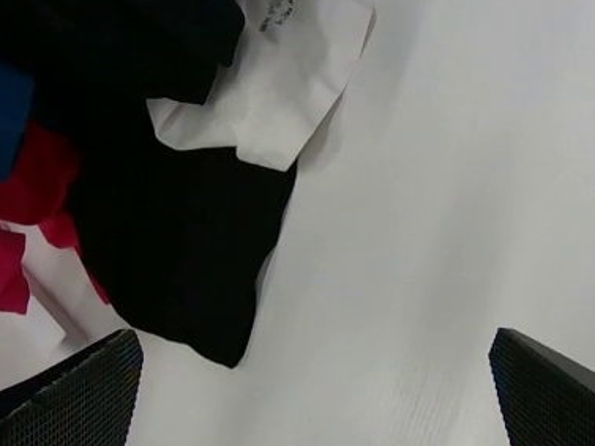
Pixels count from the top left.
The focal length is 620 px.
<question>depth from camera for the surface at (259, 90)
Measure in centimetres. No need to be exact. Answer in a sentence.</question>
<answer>The surface at (259, 90) sits 41 centimeters from the camera.</answer>
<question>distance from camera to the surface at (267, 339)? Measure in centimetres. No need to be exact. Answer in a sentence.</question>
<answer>From where the picture was taken, the surface at (267, 339) is about 40 centimeters away.</answer>
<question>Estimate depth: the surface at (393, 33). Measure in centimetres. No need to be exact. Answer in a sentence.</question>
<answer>From the viewpoint of this photo, the surface at (393, 33) is 43 centimeters away.</answer>
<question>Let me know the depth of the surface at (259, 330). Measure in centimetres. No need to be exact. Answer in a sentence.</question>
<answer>The z-distance from the camera to the surface at (259, 330) is 41 centimeters.</answer>
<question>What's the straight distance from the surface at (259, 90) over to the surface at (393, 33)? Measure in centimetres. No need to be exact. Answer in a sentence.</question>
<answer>The vector from the surface at (259, 90) to the surface at (393, 33) has a length of 10 centimeters.</answer>
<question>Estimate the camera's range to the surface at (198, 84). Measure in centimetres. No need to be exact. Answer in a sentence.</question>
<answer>The camera is separated from the surface at (198, 84) by 40 centimeters.</answer>
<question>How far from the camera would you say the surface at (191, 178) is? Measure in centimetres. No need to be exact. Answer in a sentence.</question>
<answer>In this image, the depth of the surface at (191, 178) is roughly 45 centimeters.</answer>
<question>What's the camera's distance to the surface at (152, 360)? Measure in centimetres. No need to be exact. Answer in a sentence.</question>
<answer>The distance from the camera to the surface at (152, 360) comes out to 45 centimeters.</answer>
